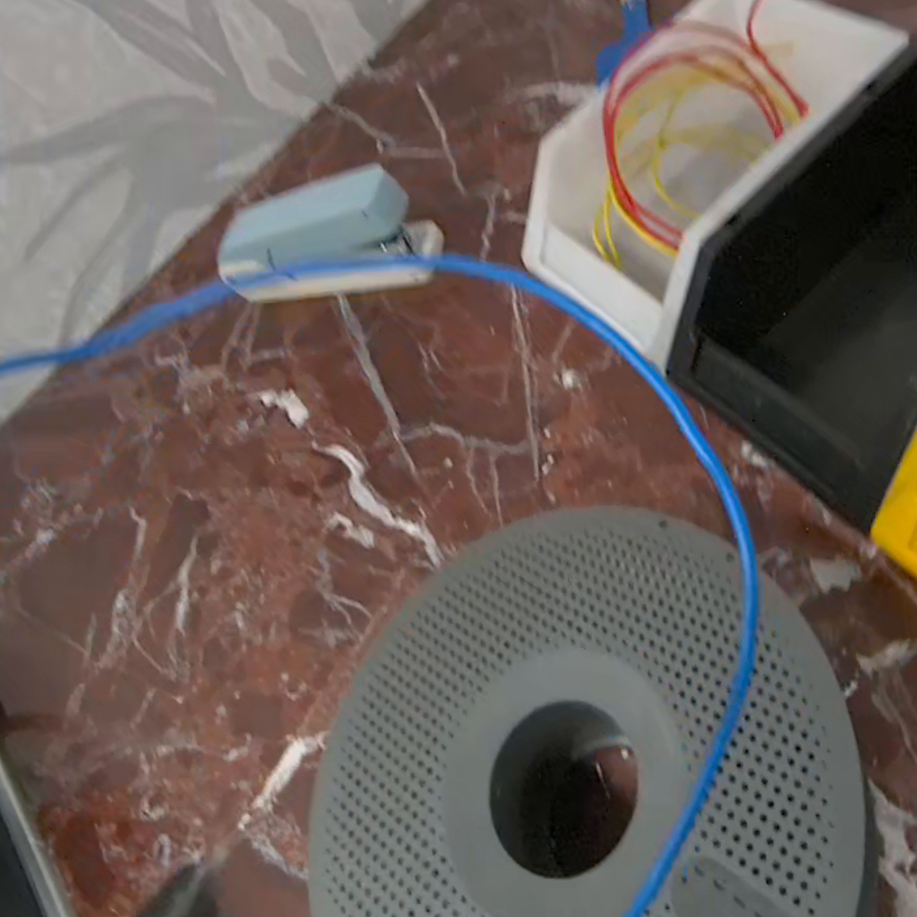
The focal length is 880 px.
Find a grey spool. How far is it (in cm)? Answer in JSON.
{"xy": [559, 649], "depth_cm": 33.1}
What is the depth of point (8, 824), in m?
0.461
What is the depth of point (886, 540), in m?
0.343
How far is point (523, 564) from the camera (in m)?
0.355
